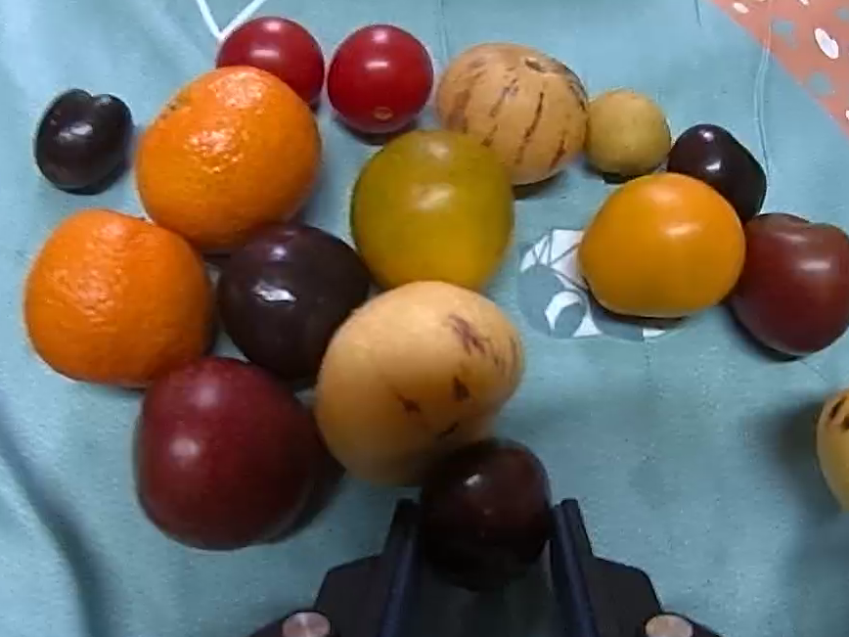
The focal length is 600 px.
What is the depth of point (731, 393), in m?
0.16
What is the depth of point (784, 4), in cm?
22.2
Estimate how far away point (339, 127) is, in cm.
16.0
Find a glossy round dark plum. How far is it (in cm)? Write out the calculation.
Pixel: (486, 499)
Endpoints: (420, 515), (550, 515)
Span in the image = 550 - 420 = 130 px
Actual span ≈ 2.5 cm
Distance from the camera = focal length · actual span / span in the image = 600 · 2.5 / 130 = 11.5 cm
